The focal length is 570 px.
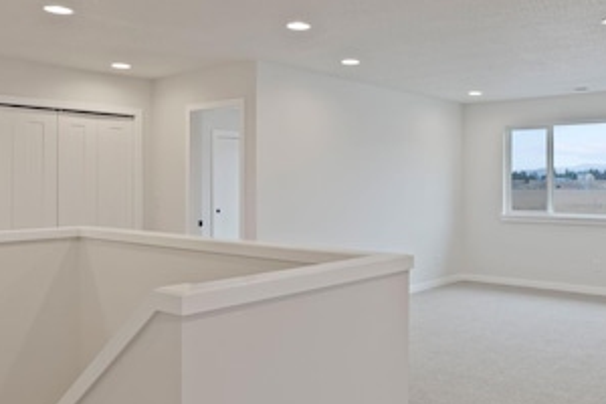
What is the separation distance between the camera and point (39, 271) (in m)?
4.27

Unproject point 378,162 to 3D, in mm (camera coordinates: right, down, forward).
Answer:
(943, -468, 6676)

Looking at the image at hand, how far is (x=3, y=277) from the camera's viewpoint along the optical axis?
414 centimetres

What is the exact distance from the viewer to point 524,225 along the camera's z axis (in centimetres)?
727

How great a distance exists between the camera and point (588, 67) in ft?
16.6

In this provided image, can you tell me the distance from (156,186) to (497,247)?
175 inches

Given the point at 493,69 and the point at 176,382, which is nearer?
the point at 176,382

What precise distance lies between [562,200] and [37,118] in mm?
6073

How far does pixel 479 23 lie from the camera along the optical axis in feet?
12.6

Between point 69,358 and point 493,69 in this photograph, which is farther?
point 493,69

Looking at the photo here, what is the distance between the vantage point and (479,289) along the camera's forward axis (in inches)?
281

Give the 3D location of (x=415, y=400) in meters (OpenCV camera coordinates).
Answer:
(0.73, 1.27, 3.54)

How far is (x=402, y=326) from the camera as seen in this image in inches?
107

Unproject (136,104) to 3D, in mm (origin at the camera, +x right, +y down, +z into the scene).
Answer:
(-1758, -1086, 6739)

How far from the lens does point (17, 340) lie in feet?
13.8

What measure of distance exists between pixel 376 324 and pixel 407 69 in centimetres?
366

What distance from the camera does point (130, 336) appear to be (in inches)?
81.1

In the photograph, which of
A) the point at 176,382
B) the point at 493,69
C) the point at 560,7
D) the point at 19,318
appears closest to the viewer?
the point at 176,382

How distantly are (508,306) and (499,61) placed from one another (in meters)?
2.77

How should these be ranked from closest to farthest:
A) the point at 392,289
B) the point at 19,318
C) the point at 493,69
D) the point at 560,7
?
the point at 392,289 < the point at 560,7 < the point at 19,318 < the point at 493,69

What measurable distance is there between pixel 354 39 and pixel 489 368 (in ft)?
9.10

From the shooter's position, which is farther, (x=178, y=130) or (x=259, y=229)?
(x=178, y=130)

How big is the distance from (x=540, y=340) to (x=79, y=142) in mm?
5001
